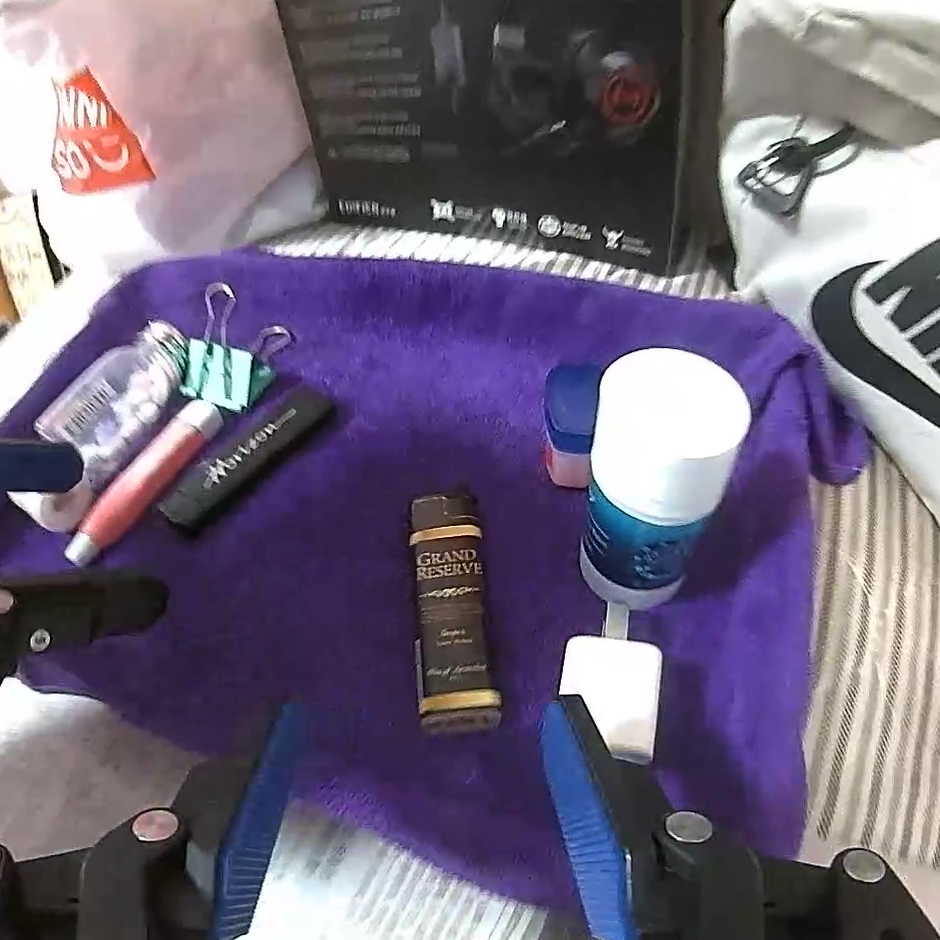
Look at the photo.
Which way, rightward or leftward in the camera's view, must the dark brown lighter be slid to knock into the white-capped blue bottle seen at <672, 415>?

rightward

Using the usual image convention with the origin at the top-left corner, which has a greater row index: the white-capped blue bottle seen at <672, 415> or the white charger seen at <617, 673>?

the white charger

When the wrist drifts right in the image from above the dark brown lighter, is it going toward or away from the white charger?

toward

